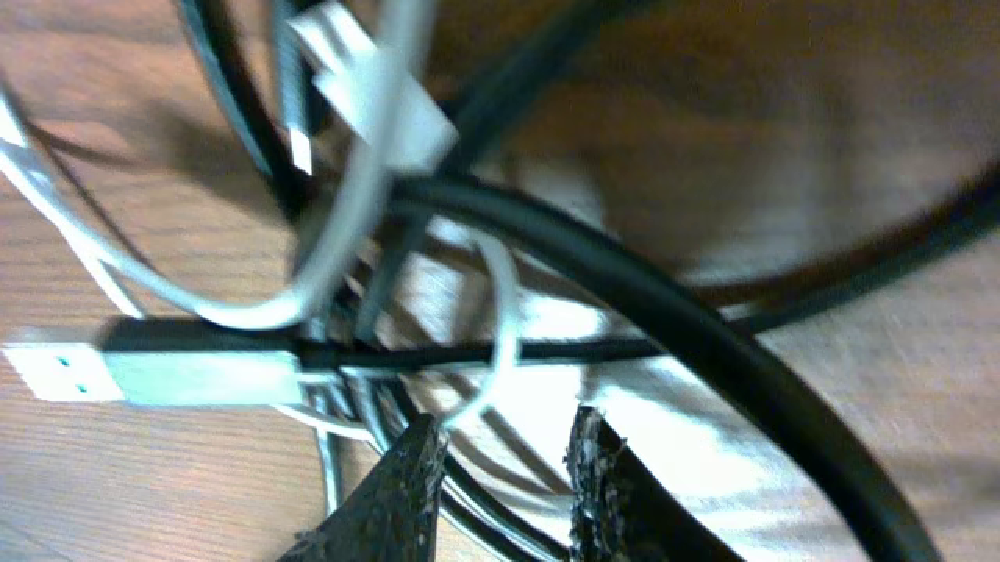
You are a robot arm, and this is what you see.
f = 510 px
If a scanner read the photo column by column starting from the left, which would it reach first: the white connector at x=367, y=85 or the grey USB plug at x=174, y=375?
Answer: the grey USB plug
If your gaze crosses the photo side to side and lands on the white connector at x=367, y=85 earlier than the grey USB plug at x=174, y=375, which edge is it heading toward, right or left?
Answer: left
